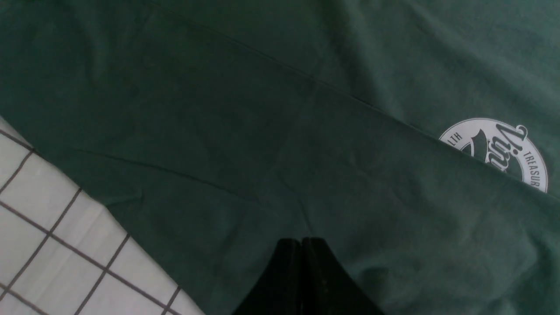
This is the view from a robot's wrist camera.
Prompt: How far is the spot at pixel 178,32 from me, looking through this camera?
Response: 0.315m.

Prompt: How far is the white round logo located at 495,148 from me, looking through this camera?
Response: 0.291m.

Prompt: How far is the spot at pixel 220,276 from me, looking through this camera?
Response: 0.265m.

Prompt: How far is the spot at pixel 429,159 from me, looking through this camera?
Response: 0.287m.

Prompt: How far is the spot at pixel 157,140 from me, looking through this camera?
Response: 0.290m.

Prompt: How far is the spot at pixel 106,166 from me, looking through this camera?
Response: 0.285m.

